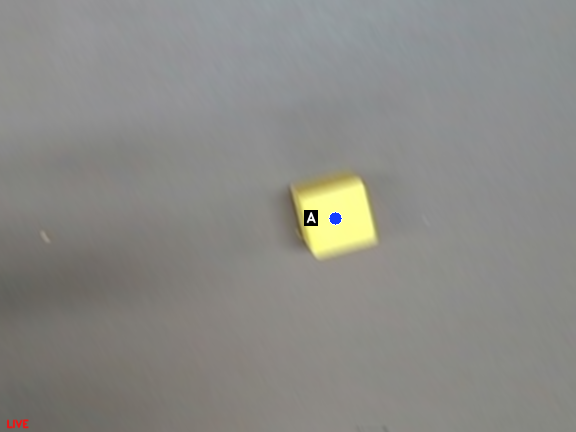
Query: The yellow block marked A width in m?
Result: ~0.055 meters.
